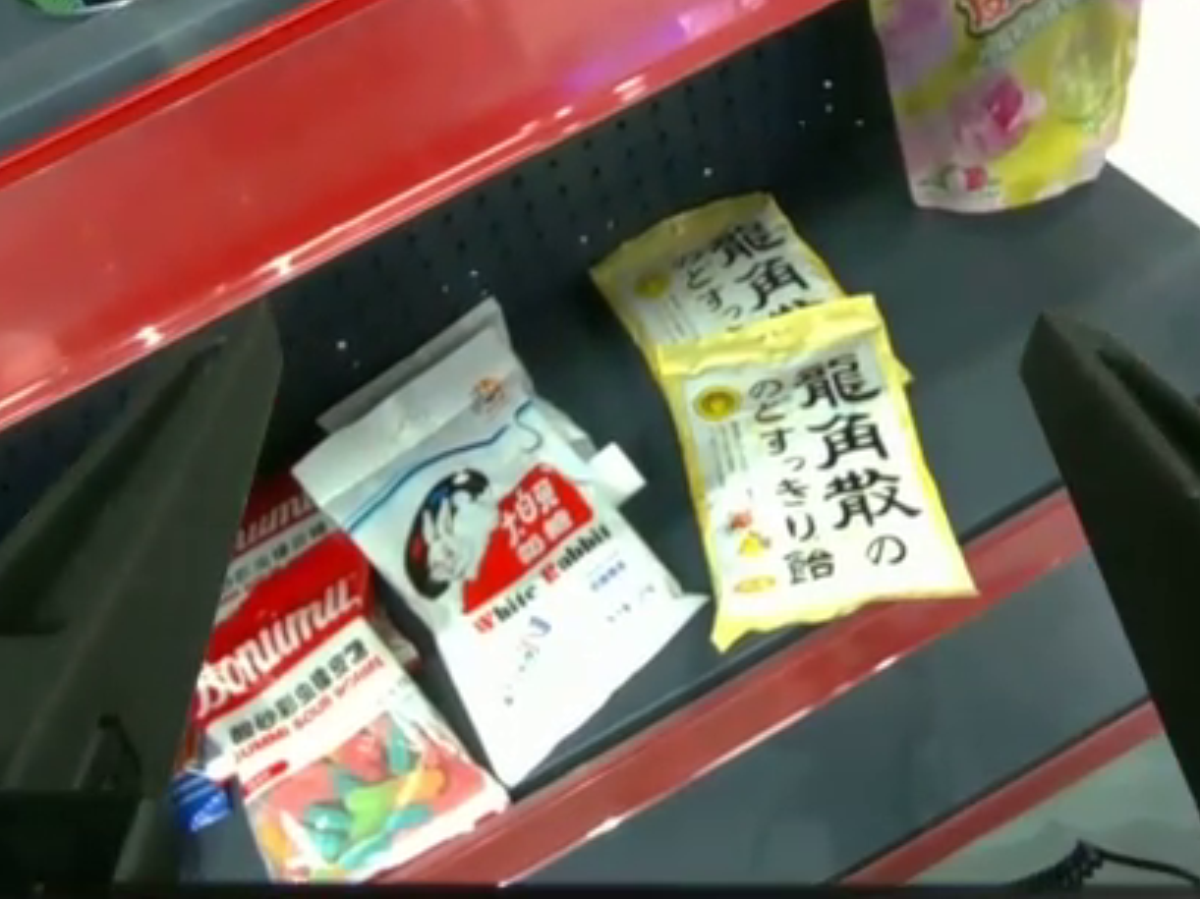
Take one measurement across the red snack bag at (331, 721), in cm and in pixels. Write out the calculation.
True span ≈ 10.2 cm
Edge pixels: (240, 777), (409, 675)
Span in pixels = √((409 - 240)² + (777 - 675)²) = 197 px
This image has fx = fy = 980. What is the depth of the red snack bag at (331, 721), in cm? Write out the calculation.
Depth = focal length × true span / span in pixels = 980 × 10.2 / 197 = 50.7 cm
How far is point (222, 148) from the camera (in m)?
0.172
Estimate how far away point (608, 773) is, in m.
0.499
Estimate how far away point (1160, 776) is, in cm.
83.0
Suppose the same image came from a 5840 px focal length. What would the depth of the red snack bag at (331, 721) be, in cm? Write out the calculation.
Depth = focal length × true span / span in pixels = 5840 × 10.2 / 197 = 302.4 cm
